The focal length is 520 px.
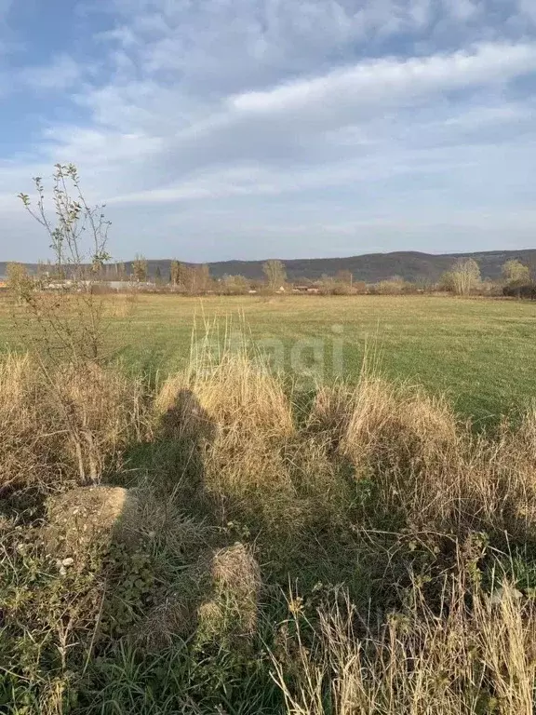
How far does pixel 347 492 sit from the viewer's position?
4.49 metres

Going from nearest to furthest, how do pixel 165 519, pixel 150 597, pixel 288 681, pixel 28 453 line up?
pixel 288 681 → pixel 150 597 → pixel 165 519 → pixel 28 453

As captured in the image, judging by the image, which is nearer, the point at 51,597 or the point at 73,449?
the point at 51,597

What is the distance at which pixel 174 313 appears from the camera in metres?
32.2

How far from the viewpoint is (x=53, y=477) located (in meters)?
4.66

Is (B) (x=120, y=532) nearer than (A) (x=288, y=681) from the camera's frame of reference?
No

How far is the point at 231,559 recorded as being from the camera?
3141mm

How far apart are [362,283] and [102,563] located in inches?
2575

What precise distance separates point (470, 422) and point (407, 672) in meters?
3.93

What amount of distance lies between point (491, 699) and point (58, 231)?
198 inches

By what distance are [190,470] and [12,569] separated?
2013 millimetres

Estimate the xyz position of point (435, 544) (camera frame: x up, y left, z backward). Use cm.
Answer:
(-129, -116, -357)

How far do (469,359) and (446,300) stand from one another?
122ft

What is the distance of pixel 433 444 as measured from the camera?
4.77m

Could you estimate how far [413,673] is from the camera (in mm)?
2188

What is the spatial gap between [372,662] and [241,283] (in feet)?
208

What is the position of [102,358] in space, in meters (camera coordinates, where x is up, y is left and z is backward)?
(-0.02, 1.82, -5.70)

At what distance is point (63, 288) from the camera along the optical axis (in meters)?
5.31

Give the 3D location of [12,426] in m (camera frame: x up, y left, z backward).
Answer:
(-0.67, 2.48, -5.02)

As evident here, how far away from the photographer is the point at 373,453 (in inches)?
197

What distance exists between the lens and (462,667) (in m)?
2.32

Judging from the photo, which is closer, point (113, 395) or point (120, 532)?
point (120, 532)

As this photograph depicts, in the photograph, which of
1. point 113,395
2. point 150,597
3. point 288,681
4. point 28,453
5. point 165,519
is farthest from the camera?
point 113,395
